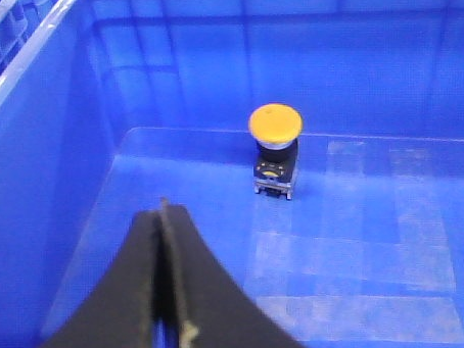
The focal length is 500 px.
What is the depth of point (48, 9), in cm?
46.2
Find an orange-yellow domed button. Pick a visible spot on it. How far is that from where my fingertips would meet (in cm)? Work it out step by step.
Where the fingertips would meet: pixel (161, 245), depth: about 11.7 cm
Orange-yellow domed button: pixel (275, 122), depth: about 35.9 cm
Forward = object depth - fingertip depth = 35.9 - 11.7 = 24.2 cm
Right of the fingertips: about 8.3 cm
Down from the fingertips: about -2.2 cm
Distance = sqrt(forward^2 + right^2 + down^2) = sqrt(24.2^2 + 8.3^2 + (-2.2)^2) = 25.7 cm
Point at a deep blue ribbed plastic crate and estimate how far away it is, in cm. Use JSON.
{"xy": [121, 107], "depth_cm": 46.4}
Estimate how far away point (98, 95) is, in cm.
43.2
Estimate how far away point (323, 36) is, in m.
0.370
